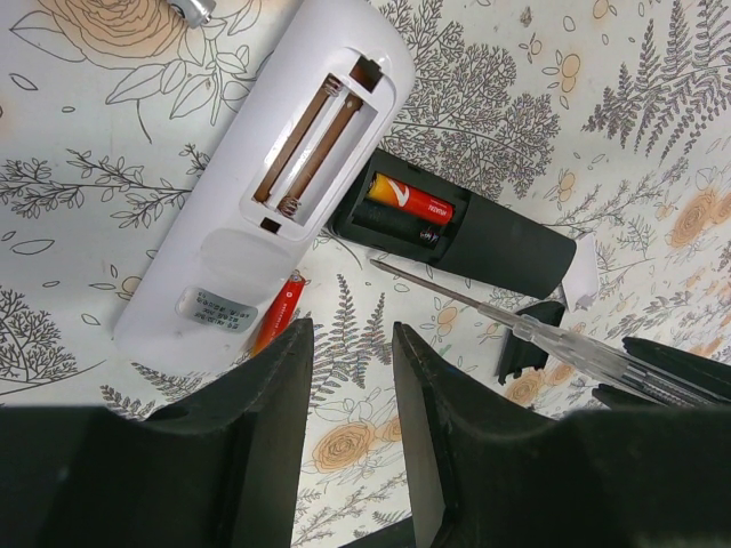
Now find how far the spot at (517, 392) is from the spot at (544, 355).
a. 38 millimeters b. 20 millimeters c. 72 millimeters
a
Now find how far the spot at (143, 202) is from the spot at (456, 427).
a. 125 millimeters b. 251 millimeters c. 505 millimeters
a
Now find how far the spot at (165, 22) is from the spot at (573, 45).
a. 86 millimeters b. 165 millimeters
b
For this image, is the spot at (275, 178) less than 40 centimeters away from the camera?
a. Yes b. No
a
